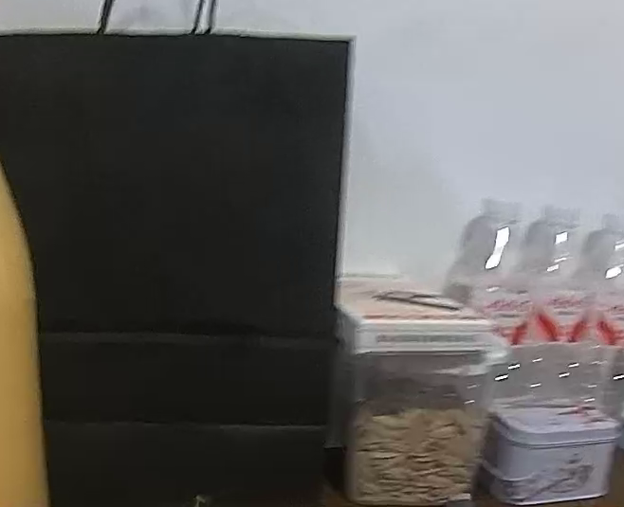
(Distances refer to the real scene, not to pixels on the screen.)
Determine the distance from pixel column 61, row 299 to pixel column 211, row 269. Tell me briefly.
About 101 millimetres apart.

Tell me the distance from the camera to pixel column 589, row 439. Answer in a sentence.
It's about 516 millimetres away.

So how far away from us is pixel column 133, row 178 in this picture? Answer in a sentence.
I'd say 446 millimetres.

